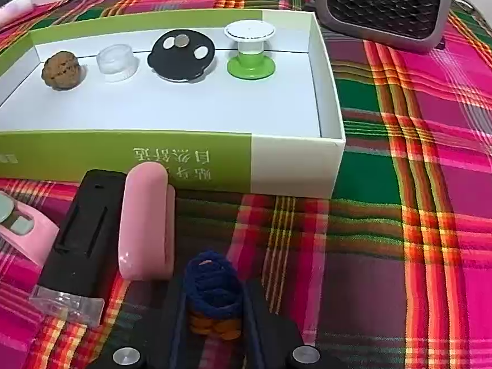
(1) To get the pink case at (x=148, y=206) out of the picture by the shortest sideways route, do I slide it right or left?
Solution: Left
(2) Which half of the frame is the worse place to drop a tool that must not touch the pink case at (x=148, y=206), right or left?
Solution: Left
